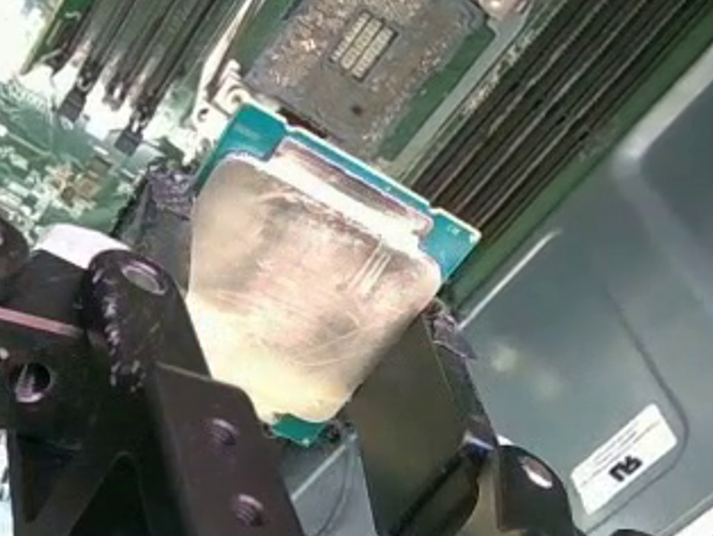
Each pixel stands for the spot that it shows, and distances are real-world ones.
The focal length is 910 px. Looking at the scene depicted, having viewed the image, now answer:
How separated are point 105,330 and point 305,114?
207 millimetres

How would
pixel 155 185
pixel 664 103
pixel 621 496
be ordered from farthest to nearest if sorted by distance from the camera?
pixel 664 103
pixel 621 496
pixel 155 185

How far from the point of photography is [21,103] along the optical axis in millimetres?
289

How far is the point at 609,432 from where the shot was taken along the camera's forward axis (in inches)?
9.93

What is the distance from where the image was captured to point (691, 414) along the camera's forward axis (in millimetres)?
232

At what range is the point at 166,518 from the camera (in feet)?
0.243

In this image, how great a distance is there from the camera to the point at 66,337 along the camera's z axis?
0.102 metres

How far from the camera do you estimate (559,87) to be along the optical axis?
0.303m

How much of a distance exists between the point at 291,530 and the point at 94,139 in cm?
24.4

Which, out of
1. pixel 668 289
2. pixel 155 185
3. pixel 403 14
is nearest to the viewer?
pixel 155 185

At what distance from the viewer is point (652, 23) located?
0.974 ft

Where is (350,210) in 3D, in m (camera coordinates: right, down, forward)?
(-0.001, -0.009, 0.142)

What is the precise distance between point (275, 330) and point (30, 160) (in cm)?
18.4

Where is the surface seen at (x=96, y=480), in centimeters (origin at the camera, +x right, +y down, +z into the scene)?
(-2.7, 2.2, 9.1)

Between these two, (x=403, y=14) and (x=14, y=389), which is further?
(x=403, y=14)

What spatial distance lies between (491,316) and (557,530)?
0.220 meters

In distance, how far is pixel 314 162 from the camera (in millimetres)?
141

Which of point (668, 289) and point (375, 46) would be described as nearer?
point (668, 289)

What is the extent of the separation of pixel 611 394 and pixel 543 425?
0.081 feet

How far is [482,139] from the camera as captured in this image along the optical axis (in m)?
0.311

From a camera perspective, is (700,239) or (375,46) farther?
(375,46)

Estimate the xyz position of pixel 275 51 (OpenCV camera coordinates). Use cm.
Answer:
(-2.6, -6.7, 28.7)

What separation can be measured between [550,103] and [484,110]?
0.021 m
